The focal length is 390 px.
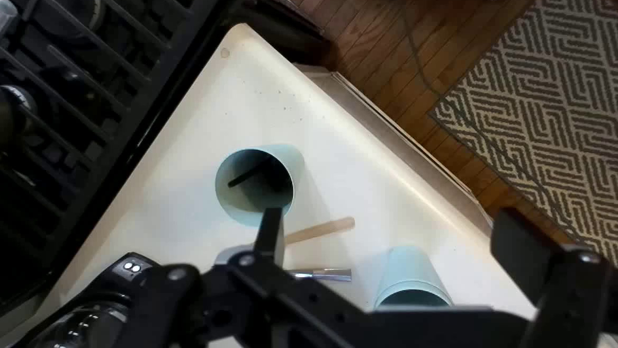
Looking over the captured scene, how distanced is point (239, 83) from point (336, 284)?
31.1 cm

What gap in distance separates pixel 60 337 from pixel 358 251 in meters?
0.406

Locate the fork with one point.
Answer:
(326,274)

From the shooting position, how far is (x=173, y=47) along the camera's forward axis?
49.4cm

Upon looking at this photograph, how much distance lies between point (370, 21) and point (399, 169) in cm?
96.0

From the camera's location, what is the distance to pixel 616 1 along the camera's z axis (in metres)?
1.141

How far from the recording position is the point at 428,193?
19.93 inches

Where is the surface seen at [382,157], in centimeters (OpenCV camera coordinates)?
(9.6, -2.2, 50.6)

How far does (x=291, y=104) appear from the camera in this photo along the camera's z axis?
51.3 cm

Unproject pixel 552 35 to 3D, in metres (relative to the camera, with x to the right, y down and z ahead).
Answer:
(0.757, -0.430, 1.199)

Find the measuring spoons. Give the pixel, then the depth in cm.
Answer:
(249,172), 49.4 cm

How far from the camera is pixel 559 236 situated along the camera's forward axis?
1.333 m

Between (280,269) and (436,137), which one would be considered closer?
(280,269)

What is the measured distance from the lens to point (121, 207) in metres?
0.609

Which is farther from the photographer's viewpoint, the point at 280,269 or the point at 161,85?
the point at 161,85

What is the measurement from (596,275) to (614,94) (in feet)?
4.662

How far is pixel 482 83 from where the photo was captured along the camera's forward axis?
1276mm

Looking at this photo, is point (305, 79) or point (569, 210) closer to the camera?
point (305, 79)

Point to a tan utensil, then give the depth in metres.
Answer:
[324, 229], 0.541 metres

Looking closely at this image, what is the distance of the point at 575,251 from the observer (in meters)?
0.119
